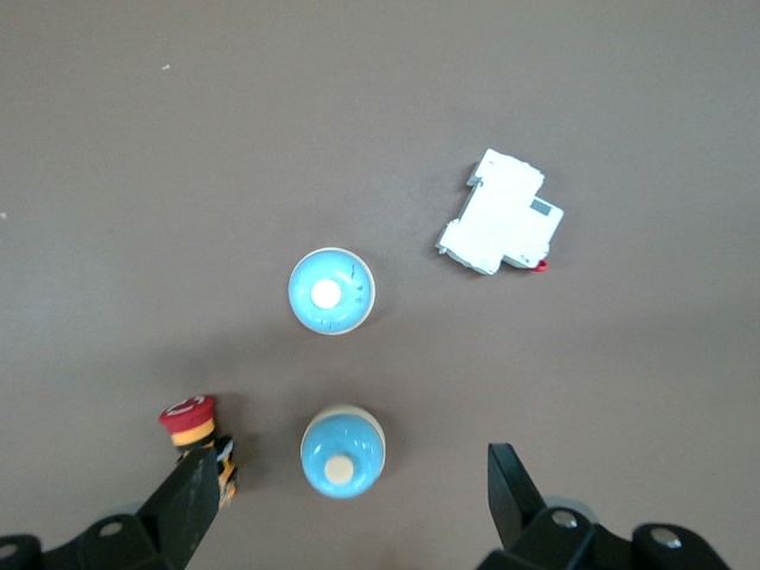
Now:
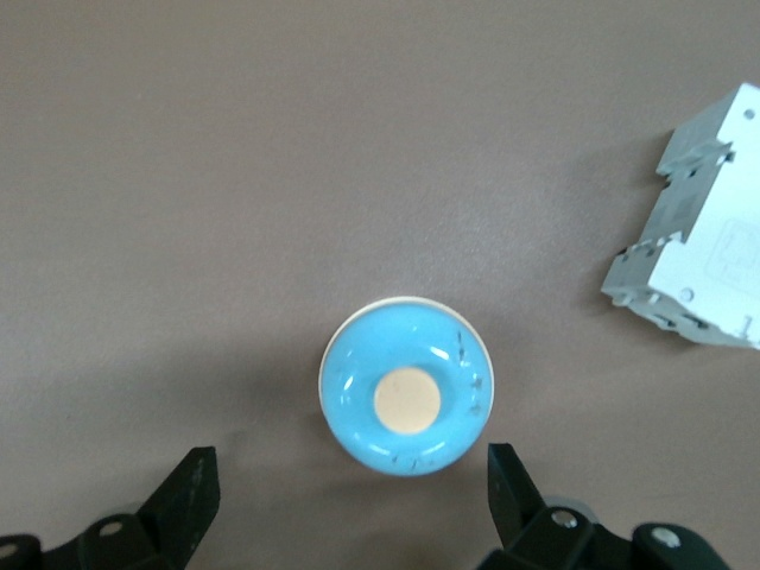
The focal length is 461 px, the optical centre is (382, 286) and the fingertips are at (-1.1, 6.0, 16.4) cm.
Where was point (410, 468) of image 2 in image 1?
[328, 326]
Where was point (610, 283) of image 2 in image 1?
[438, 242]
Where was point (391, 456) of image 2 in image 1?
[320, 320]
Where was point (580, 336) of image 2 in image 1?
[423, 269]
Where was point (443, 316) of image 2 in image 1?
[345, 257]
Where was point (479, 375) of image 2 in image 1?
[361, 284]
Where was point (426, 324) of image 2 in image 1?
[336, 260]
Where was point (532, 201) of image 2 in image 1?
[401, 198]
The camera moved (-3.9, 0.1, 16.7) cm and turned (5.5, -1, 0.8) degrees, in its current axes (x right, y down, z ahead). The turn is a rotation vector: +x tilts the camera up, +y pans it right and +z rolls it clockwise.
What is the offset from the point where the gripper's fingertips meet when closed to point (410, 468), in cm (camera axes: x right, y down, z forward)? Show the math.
Match in image 1: (328, 326)
Lens distortion: small
Corrected for the turn = (328, 326) rotated by (-5.5, 1, -0.8) degrees = (336, 372)
Disparity in y = 372 − 468 = -96 px
Pixels from centre = 372 − 286 = 86 px
Depth = (focal length × move down − pixels from centre × move ahead) ÷ disparity = (461 × 0.1 − 86 × 16.7) ÷ (-96) = (46.1 − 1436.2) ÷ (-96) = -1390.1 ÷ (-96) = 14.5 cm
Right of the camera = (x − centre x) × depth ÷ focal length = (410 − 382) × 14.5 ÷ 461 = 0.9 cm
Down from the camera = (y − centre y) × depth ÷ focal length = (468 − 286) × 14.5 ÷ 461 = 5.7 cm
From the fingertips = (right, down, depth) − fingertips = (0.9, 5.7, 14.5) − (-1.1, 6.0, 16.4) = (2.0, -0.3, -1.9) cm
Between the fingers? yes
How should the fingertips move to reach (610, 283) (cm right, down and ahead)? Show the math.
Match in image 1: (438, 242)
Lens distortion: small
Corrected for the turn = (438, 242) rotated by (-5.5, 1, -0.8) degrees = (446, 286)
Disparity in x = 446 − 610 = -164 px
Pixels from centre = 446 − 382 = 64 px
Depth = (focal length × move right − pixels from centre × move ahead) ÷ disparity = (461 × (-3.9) − 64 × 16.7) ÷ (-164) = (-1797.9 − 1068.8) ÷ (-164) = -2866.7 ÷ (-164) = 17.5 cm
Right of the camera = (x − centre x) × depth ÷ focal length = (610 − 382) × 17.5 ÷ 461 = 8.7 cm
Down from the camera = (y − centre y) × depth ÷ focal length = (283 − 286) × 17.5 ÷ 461 = -0.1 cm
From the fingertips = (right, down, depth) − fingertips = (8.7, -0.1, 17.5) − (-1.1, 6.0, 16.4) = (9.8, -6.1, 1.1) cm
Between the fingers? no
